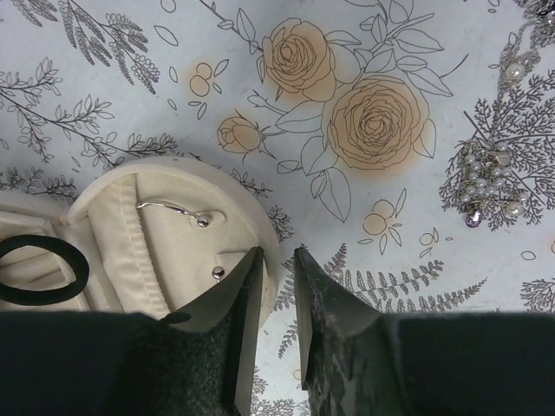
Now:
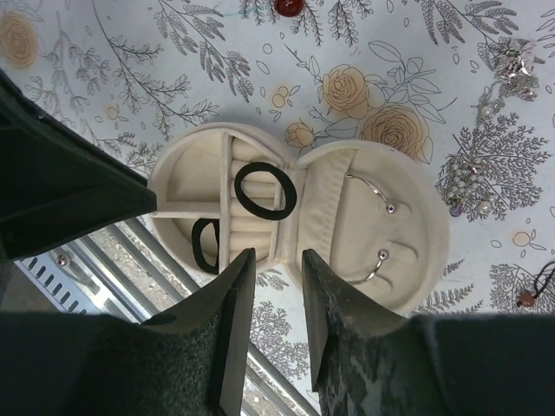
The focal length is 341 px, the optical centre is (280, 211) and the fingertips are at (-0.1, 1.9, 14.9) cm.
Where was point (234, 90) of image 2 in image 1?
[130, 76]
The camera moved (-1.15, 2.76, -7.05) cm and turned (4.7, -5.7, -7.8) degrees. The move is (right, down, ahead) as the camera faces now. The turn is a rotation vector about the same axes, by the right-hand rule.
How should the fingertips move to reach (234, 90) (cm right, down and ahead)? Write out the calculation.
Match in image 1: (130, 76)
Lens distortion: small
Without the rotation = (130, 76) rotated by (-4.7, 5.7, 7.8) degrees = (189, 96)
Disparity in x = 189 - 234 = -45 px
Pixels from centre = 189 - 280 = -91 px
Depth = (focal length × move right - pixels from centre × move ahead) / disparity = (341 × (-1.15) - (-91) × (-7.05)) / (-45) = (-392.15 - 641.55) / (-45) = -1033.7 / (-45) = 23.0 cm
Right of the camera = (x - centre x) × depth / focal length = (234 - 280) × 23.0 / 341 = -3.1 cm
Down from the camera = (y - centre y) × depth / focal length = (90 - 211) × 23.0 / 341 = -8.2 cm
Offset = (right, down, depth) - fingertips = (-3.1, -8.2, 23.0) - (-0.1, 1.9, 14.9) = (-3.0, -10.1, 8.1) cm
If I closed now, would that point be between the fingertips? no
